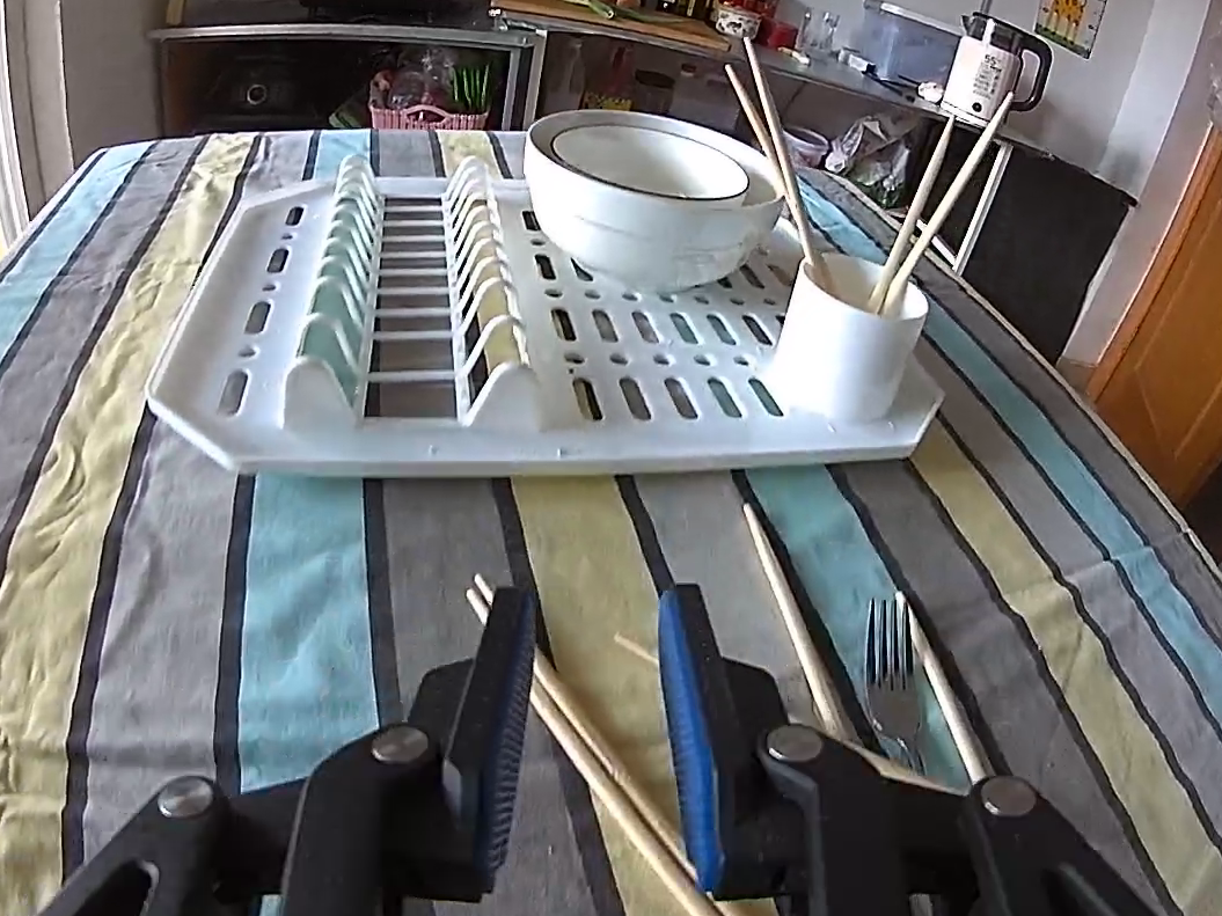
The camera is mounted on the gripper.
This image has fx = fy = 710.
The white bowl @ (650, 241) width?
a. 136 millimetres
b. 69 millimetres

a. 136 millimetres

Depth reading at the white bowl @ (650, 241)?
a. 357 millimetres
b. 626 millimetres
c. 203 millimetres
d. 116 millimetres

a. 357 millimetres

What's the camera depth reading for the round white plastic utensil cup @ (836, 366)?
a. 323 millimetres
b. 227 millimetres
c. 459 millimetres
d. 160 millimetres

a. 323 millimetres

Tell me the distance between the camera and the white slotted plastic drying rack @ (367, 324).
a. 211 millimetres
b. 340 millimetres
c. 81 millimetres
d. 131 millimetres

b. 340 millimetres

